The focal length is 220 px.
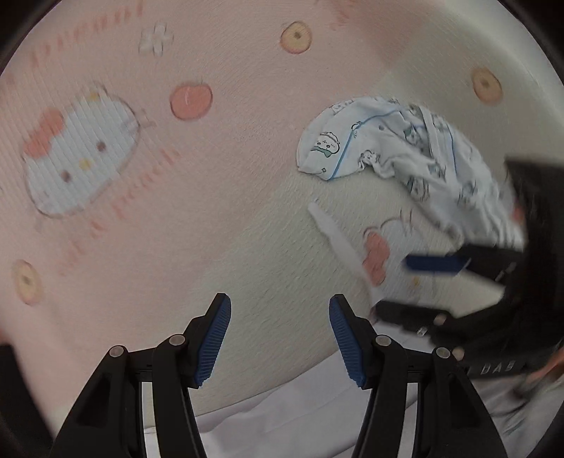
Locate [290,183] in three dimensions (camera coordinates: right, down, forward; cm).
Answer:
(1.3, -6.1, 22.9)

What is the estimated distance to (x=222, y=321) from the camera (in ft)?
0.333

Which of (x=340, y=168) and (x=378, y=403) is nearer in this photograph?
(x=378, y=403)

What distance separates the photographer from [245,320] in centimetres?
18.4

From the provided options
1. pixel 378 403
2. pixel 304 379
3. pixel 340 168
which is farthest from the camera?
pixel 340 168

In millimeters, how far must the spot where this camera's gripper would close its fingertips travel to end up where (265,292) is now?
65

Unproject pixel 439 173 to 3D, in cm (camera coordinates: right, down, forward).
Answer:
(19.8, -8.2, 20.6)

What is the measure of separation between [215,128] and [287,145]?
95 mm

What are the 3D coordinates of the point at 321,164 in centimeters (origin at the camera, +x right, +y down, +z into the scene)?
(4.7, -8.4, 22.8)

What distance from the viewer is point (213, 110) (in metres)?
0.236

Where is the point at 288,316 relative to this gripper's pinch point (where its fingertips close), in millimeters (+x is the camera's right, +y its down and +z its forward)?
(9, 34, 56)

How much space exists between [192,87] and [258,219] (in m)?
0.203

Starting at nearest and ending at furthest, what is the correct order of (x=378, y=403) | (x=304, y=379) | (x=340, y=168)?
(x=378, y=403) → (x=304, y=379) → (x=340, y=168)

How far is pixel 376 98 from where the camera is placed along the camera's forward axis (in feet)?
0.801

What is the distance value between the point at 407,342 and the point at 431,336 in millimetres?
73

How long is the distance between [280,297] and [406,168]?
0.664 ft

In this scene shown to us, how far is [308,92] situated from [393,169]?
0.164 metres

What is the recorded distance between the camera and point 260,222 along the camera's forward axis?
8.43 inches

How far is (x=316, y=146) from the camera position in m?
0.235

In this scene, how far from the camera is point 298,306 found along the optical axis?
0.621 feet

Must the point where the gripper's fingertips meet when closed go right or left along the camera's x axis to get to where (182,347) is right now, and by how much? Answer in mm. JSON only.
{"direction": "left", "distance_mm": 37}

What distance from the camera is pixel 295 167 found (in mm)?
236

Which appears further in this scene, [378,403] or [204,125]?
[204,125]

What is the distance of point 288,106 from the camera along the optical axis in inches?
10.11

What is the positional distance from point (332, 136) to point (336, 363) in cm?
24.9

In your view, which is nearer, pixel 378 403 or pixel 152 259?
pixel 378 403

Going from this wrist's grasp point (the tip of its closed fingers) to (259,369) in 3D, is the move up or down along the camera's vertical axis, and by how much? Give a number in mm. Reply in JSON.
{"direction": "down", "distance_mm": 82}
